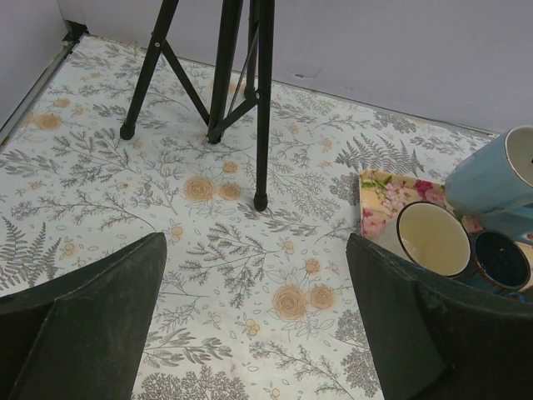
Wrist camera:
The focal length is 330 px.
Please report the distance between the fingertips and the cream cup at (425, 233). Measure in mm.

322 mm from the fingertips.

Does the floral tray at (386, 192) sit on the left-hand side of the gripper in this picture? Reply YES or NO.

NO

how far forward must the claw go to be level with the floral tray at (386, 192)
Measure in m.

Still 0.243 m.

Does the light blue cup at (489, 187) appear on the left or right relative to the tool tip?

Right, as far as I can tell.

